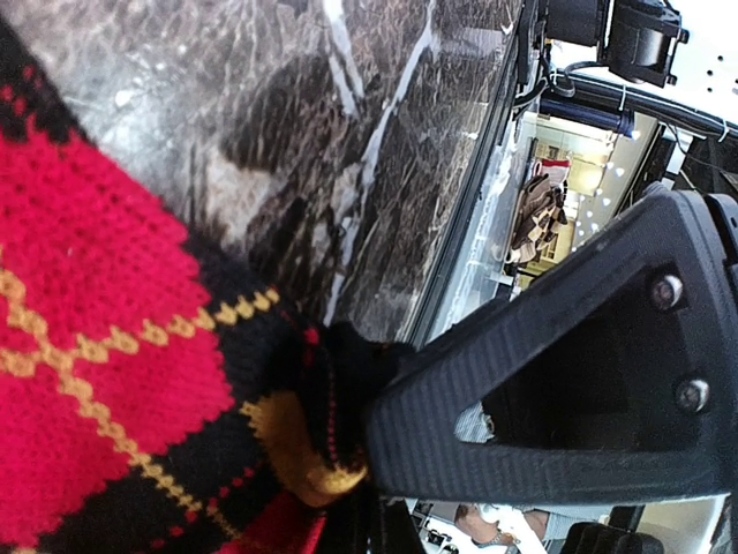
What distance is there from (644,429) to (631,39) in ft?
1.181

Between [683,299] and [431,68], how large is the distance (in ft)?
0.319

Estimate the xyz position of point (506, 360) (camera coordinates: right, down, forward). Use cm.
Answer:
(2.4, 1.3, 6.0)

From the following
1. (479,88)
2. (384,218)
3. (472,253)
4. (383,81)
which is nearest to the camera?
(383,81)

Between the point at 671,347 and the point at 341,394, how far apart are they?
0.219ft

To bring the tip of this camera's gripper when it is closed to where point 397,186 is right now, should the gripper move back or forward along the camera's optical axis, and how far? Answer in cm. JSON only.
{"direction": "forward", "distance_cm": 2.3}

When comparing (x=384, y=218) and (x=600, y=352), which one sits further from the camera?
(x=384, y=218)

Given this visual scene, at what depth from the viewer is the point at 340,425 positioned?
0.066m

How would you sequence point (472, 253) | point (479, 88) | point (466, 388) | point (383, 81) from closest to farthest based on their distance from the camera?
point (466, 388)
point (383, 81)
point (479, 88)
point (472, 253)

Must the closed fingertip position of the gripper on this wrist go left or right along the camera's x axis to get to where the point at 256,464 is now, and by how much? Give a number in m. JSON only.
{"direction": "left", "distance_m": 0.019}

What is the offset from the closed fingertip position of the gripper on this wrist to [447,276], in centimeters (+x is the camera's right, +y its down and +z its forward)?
(4.8, -5.3, 13.2)

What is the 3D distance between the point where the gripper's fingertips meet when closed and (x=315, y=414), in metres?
0.040

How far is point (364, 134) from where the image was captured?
87 millimetres

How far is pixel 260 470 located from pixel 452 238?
172mm

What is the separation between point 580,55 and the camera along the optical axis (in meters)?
0.318

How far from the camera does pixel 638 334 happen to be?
0.219 feet

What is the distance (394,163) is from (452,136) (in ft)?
0.203

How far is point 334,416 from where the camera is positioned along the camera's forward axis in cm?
6.5

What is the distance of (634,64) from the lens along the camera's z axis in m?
0.268

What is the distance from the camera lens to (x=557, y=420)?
8.3 cm

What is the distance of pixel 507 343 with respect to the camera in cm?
6.1

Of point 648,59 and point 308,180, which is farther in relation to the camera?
point 648,59

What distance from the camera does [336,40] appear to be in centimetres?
6.5

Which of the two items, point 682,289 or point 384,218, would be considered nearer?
point 682,289

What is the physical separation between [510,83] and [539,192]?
374 mm

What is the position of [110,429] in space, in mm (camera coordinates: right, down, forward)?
(-27, 16, 35)

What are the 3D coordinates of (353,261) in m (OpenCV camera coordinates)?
(-0.002, -0.004, 0.101)
